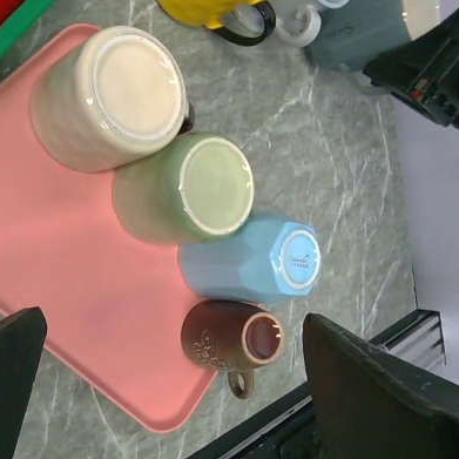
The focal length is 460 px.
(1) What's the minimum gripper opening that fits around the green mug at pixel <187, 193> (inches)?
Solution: 3.1
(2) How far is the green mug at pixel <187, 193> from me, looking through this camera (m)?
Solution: 0.323
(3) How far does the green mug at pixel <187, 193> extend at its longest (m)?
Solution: 0.115
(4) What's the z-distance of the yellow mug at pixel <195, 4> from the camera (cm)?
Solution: 38.9
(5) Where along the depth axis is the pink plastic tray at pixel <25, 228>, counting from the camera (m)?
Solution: 0.345
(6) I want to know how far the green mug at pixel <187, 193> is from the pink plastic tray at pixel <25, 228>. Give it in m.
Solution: 0.126
